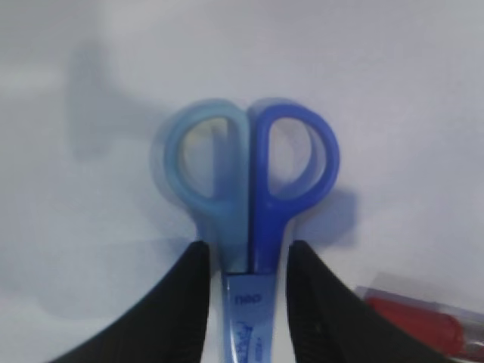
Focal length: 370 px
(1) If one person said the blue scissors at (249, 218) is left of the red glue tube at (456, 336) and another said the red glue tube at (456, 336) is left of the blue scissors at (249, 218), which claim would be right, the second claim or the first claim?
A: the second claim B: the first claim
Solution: B
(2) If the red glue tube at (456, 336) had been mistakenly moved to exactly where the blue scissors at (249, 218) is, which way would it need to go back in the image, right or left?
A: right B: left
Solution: A
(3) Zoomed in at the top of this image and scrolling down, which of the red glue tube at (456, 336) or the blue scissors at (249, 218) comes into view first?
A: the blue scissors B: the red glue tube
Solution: A
